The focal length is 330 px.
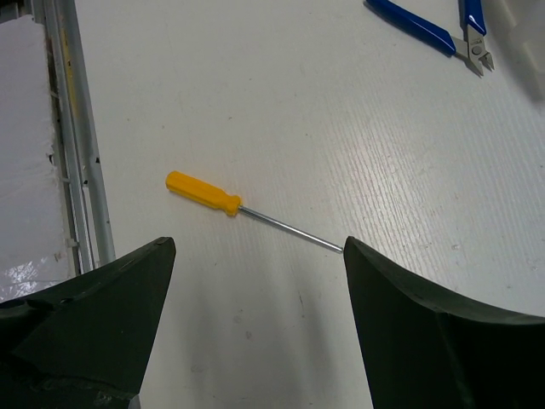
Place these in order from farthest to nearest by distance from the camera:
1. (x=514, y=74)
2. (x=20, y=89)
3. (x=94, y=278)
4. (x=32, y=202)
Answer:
(x=20, y=89)
(x=32, y=202)
(x=514, y=74)
(x=94, y=278)

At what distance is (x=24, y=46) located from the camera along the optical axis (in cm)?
35.1

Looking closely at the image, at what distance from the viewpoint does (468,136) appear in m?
0.270

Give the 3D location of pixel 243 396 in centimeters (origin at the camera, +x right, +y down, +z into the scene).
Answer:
(-2.4, 15.2, 27.0)

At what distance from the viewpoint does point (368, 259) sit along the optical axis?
11.8cm

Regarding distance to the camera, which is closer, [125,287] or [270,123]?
[125,287]

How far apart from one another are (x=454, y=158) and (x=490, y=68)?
82mm

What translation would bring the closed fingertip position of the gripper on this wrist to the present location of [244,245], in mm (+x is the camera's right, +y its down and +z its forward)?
(-18, 14, 137)

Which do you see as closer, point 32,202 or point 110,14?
point 32,202

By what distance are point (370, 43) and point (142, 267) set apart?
0.278m

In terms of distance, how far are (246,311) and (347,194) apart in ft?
0.424

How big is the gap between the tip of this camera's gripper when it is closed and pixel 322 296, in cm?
14.1

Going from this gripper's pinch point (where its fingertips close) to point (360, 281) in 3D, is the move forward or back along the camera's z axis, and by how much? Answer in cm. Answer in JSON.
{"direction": "back", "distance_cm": 2.4}

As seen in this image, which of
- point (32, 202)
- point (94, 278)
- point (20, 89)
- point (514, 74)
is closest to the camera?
point (94, 278)

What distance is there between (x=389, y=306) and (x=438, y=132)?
0.226 meters

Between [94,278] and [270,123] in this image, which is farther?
[270,123]

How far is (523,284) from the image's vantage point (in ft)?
0.816

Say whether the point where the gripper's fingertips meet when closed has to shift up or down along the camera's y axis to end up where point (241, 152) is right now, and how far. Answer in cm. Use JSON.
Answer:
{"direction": "up", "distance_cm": 6.7}

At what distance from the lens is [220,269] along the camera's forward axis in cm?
28.7

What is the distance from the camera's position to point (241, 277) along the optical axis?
0.930 ft

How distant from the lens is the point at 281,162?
0.292 meters

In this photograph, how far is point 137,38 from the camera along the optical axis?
334 millimetres

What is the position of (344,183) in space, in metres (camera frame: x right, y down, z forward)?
(0.060, -0.022, 0.281)

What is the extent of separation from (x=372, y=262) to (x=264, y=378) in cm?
20.0

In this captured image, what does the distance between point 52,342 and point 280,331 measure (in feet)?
0.728

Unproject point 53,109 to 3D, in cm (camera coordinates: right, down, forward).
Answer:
(-22.6, -10.3, 33.9)

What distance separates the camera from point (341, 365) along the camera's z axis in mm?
261
